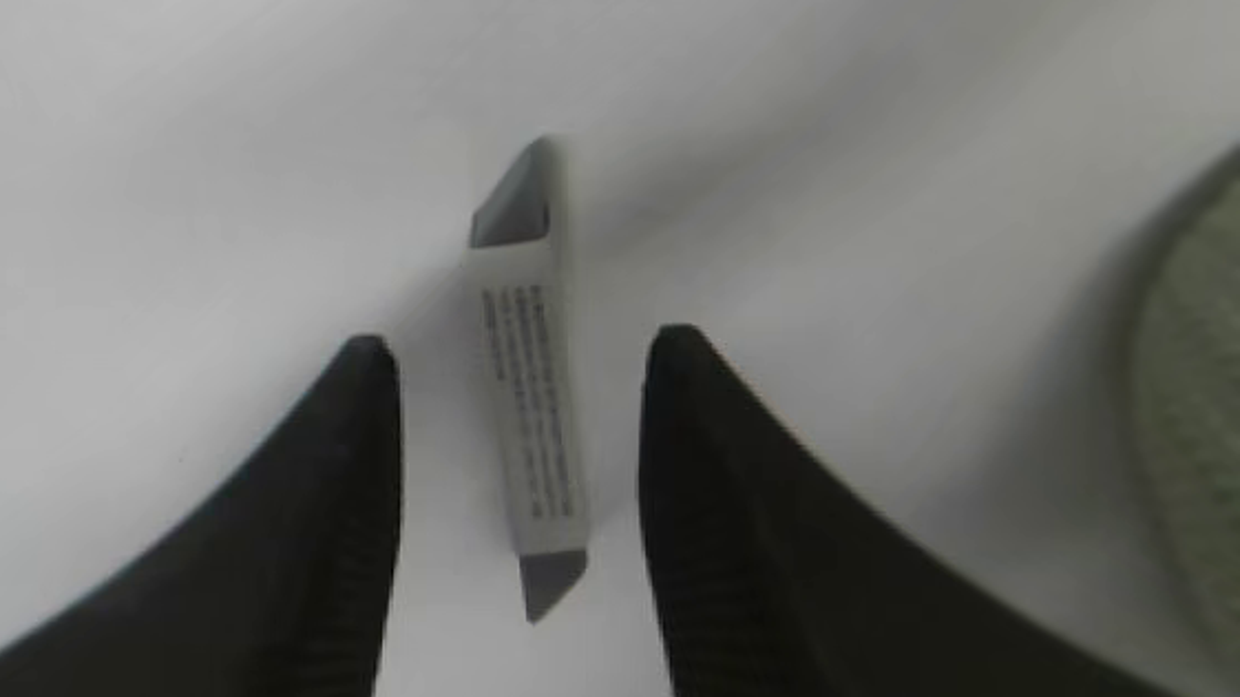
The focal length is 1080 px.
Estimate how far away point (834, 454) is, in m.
0.151
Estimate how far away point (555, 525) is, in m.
0.140
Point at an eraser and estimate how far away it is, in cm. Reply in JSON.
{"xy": [529, 410], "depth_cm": 13.5}
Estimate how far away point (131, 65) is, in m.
0.131
